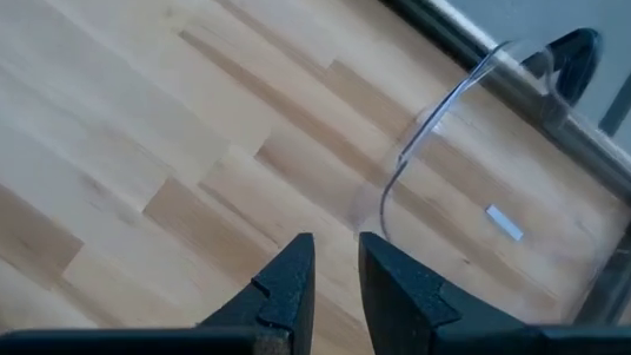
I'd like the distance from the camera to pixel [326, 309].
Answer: 13 inches.
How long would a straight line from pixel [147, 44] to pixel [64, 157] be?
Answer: 4 inches.
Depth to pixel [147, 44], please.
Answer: 12 inches.
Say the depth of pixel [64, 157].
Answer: 12 inches.
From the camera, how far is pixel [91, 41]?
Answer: 12 inches.
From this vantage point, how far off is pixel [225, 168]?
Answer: 12 inches.
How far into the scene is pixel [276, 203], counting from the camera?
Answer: 13 inches.
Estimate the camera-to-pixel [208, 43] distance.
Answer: 13 inches.
